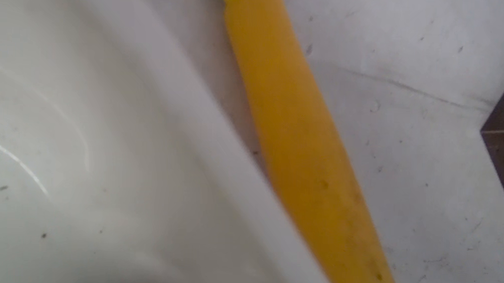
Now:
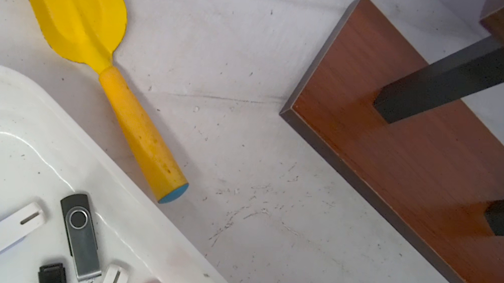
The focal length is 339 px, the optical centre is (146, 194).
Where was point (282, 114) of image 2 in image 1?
[489, 134]
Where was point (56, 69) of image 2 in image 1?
out of view
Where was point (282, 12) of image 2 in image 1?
out of view
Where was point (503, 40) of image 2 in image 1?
out of view
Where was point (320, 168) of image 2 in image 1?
out of view
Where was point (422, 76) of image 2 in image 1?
out of view
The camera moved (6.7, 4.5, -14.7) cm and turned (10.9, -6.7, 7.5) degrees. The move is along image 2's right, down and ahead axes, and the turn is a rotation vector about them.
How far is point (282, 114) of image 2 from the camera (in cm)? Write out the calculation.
Match in image 1: (489, 134)
Lens distortion: small, but non-square pixels can throw off triangulation
Depth by eye ≈ 29.9 cm
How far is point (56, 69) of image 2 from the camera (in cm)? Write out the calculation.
Match in image 1: out of view, so can't triangulate
Depth by eye ≈ 25.5 cm
